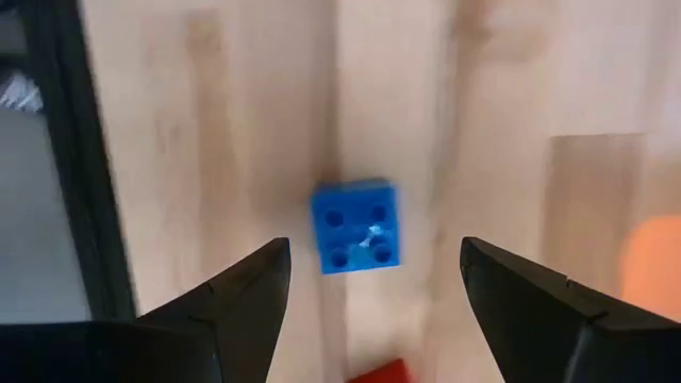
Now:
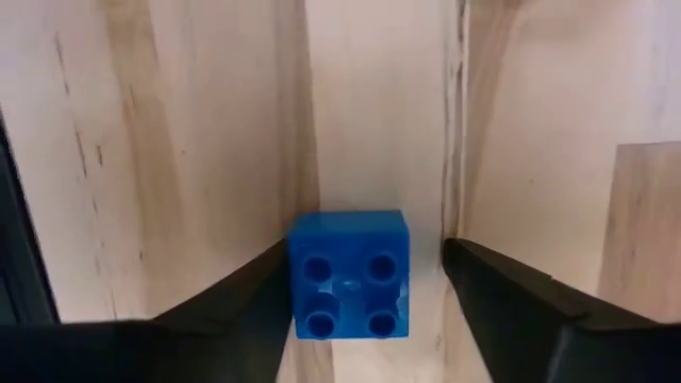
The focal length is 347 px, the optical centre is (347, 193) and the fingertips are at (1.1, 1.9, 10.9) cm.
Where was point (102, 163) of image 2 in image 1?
[175, 143]
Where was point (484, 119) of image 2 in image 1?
[461, 118]
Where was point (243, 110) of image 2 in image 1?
[286, 103]
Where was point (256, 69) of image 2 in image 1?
[299, 76]
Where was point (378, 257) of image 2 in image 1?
[377, 206]
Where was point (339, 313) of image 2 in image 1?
[351, 250]
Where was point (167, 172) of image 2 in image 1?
[226, 151]
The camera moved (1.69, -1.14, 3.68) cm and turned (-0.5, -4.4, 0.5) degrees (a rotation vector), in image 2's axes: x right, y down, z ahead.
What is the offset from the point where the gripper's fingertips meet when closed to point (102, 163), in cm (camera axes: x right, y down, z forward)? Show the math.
Same point in image 1: (175, 143)
Lens distortion: small
Without the rotation = (175, 143) rotated by (0.5, 4.4, -0.5) degrees = (206, 143)
Shift in x = 206 − 102 = 104 px
Pixels from centre = 206 − 347 = -141 px
Depth = (focal length × move right − pixels from centre × move ahead) / shift = (347 × 1.69 − (-141) × 3.68) / 104 = (586.43 − (-518.88)) / 104 = 1105.31 / 104 = 10.6 cm
Right of the camera = (x − centre x) × depth / focal length = (102 − 347) × 10.6 / 347 = -7.5 cm
Down from the camera = (y − centre y) × depth / focal length = (163 − 193) × 10.6 / 347 = -0.9 cm
From the fingertips = (right, down, depth) − fingertips = (-7.5, -0.9, 10.6) − (1.1, 1.9, 10.9) = (-8.6, -2.8, -0.3) cm
Is that point where the fingertips would close? no
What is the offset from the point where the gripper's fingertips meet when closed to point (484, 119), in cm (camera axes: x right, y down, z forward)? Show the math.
Same point in image 1: (461, 118)
Lens distortion: small
Without the rotation = (461, 118) rotated by (0.5, 4.4, -0.5) degrees = (491, 111)
Shift in y = 111 − 119 = -8 px, too small to triangulate
Depth ≈ 9.7 cm
Right of the camera = (x − centre x) × depth / focal length = (484 − 347) × 9.7 / 347 = 3.8 cm
Down from the camera = (y − centre y) × depth / focal length = (119 − 193) × 9.7 / 347 = -2.1 cm
From the fingertips = (right, down, depth) − fingertips = (3.8, -2.1, 9.7) − (1.1, 1.9, 10.9) = (2.7, -4.0, -1.2) cm
Is that point where the fingertips would close? no
